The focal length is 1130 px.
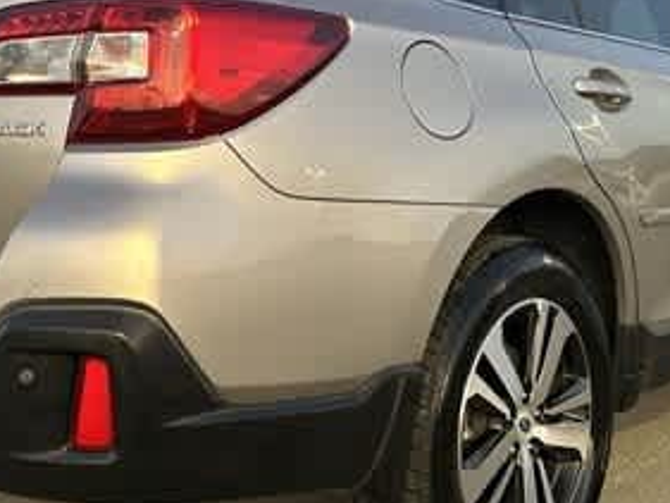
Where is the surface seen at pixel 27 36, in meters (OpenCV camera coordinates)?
(-0.54, -0.38, 1.96)

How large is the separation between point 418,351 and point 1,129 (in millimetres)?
885

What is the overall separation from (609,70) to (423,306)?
39.1 inches

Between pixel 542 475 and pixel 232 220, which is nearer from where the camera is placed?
pixel 232 220

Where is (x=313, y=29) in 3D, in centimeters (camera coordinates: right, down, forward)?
(-4, -41, 204)

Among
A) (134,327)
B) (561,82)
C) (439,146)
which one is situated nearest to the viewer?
(134,327)

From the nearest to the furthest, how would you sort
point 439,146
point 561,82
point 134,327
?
point 134,327 → point 439,146 → point 561,82

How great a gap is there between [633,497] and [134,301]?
1852mm

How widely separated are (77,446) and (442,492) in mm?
761

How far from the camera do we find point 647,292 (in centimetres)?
297

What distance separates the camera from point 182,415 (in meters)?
1.92

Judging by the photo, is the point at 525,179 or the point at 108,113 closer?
the point at 108,113

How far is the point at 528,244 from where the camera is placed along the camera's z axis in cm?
253

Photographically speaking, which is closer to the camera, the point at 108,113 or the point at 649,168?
the point at 108,113

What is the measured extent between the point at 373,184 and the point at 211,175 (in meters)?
0.34

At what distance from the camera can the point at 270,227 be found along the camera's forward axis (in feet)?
6.39

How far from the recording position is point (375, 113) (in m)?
2.10

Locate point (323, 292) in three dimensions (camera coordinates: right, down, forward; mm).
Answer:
(-22, 72, 2023)

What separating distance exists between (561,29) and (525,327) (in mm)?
763

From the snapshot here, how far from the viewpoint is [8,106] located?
1.97 metres

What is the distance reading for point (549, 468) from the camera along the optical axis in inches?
104

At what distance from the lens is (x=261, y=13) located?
199cm

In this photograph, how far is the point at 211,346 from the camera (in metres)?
1.92
